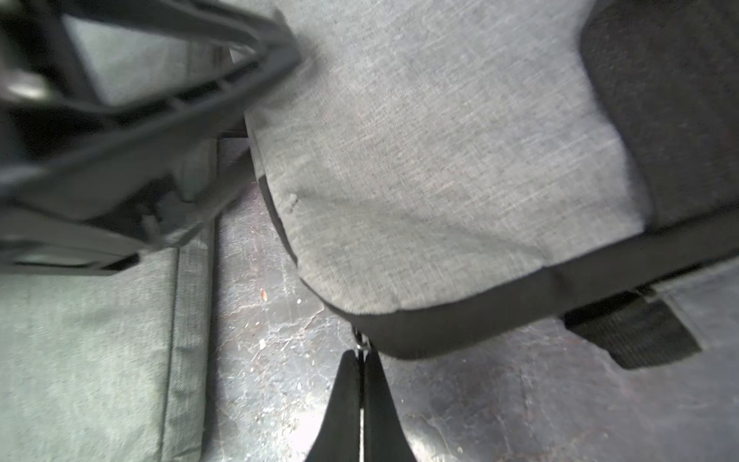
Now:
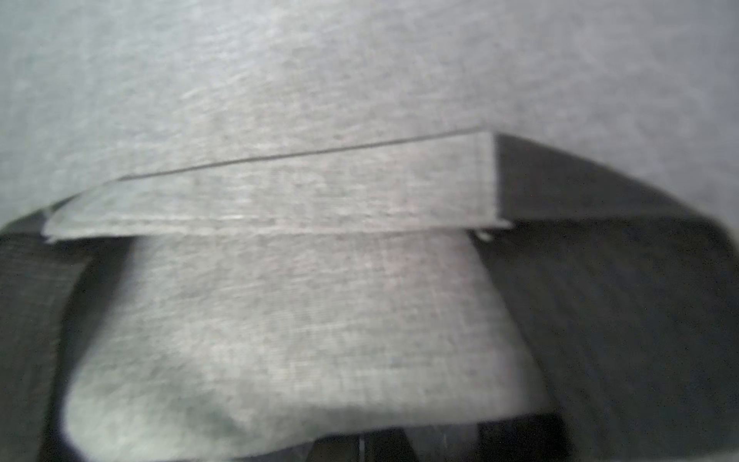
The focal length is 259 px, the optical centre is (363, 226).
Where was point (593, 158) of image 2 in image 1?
out of view
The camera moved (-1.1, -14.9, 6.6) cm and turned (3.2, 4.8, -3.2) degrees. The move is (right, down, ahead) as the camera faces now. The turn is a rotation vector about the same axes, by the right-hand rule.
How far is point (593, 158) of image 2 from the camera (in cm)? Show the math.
In image 1: out of view, so can't triangulate
Depth ~ 6.2 cm
